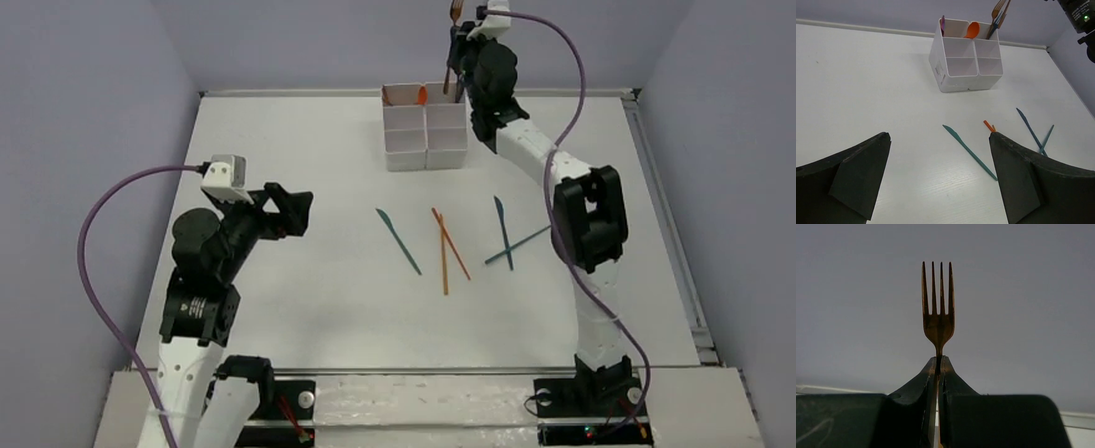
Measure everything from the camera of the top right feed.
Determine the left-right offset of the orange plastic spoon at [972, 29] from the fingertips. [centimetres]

right 7.6

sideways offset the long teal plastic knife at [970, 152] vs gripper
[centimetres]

right 6.4

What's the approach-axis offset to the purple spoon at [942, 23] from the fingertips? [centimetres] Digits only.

40.5

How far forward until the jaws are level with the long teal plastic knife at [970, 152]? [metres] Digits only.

0.132

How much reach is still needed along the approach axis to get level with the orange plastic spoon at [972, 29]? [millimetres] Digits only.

411

